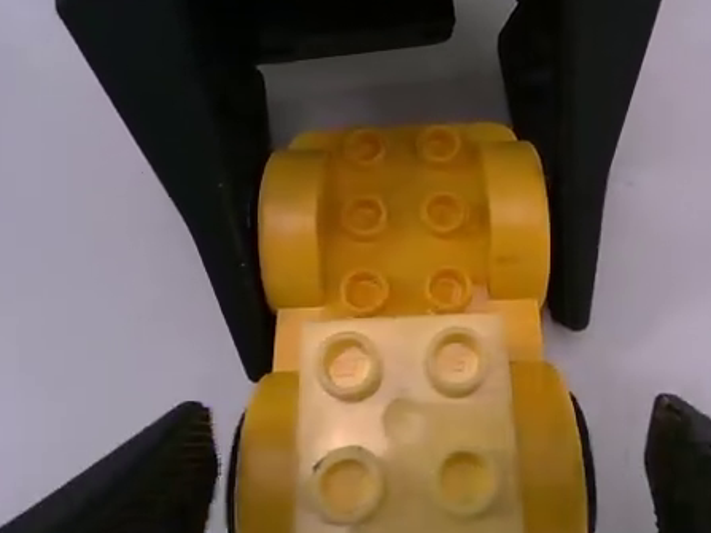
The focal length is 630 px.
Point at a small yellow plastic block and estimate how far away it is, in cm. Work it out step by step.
Position in the image: (407, 459)
Edges: (296, 446), (516, 446)
Size in pixels = 516 - 296 = 220 px
True size ≈ 3.3 cm
Depth = focal length × true size / size in pixels = 630 × 3.3 / 220 = 9.4 cm
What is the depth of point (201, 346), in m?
0.138
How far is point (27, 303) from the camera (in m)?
0.143
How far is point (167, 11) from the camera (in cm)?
10.0
